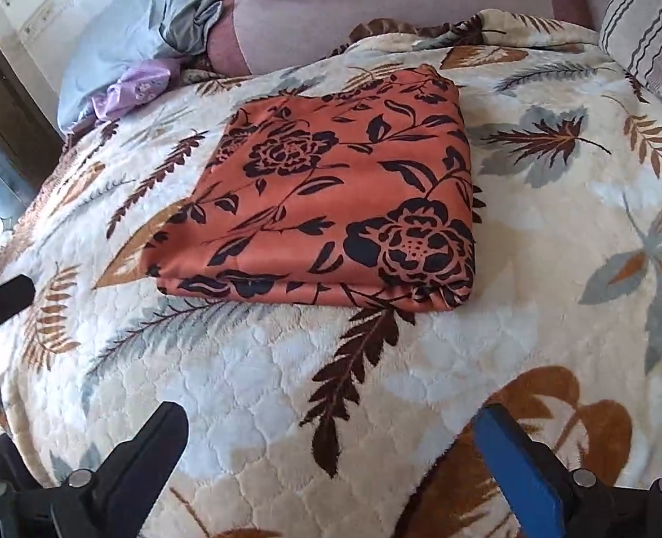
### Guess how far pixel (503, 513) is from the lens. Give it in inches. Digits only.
4.9

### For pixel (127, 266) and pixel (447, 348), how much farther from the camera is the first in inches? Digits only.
5.4

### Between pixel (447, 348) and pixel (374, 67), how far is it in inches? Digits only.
17.8

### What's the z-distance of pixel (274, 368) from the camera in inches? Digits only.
8.0

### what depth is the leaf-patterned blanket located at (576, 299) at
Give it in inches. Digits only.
7.0

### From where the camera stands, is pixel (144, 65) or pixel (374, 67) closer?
pixel (374, 67)

